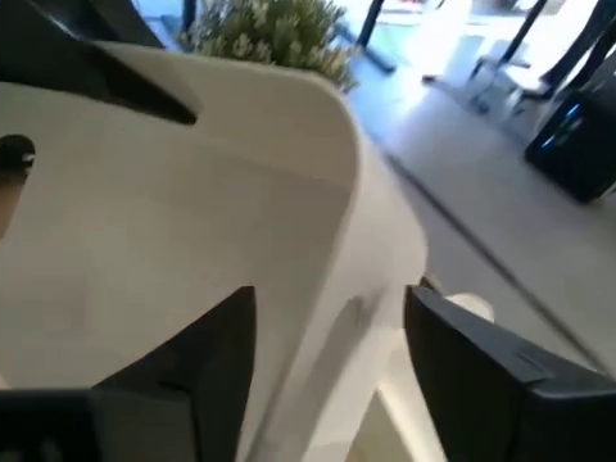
From the viewpoint of this photo, the surface at (501, 236) is 7 ft away.
Comparing the surface at (552, 258) with the surface at (483, 26), the nearer to the camera is the surface at (552, 258).
Between the surface at (483, 22) and the surface at (433, 211), the lens is nearest to the surface at (433, 211).
Of the two, the surface at (510, 431) and the surface at (330, 72), the farther is the surface at (330, 72).
A string stretched from the surface at (501, 236) to the surface at (552, 258) would measure 1 ft.
